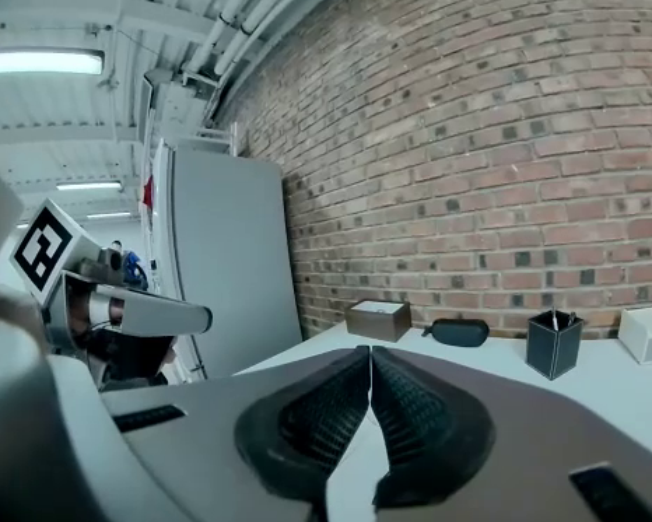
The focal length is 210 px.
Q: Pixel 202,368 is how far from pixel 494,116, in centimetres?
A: 130.5cm.
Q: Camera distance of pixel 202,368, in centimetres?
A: 76.2cm.
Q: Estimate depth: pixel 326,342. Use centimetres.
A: 71.8cm.
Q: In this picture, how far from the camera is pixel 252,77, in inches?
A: 52.7in.
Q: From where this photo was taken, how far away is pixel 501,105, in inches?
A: 14.4in.
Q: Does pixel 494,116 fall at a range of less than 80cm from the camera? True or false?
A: True.
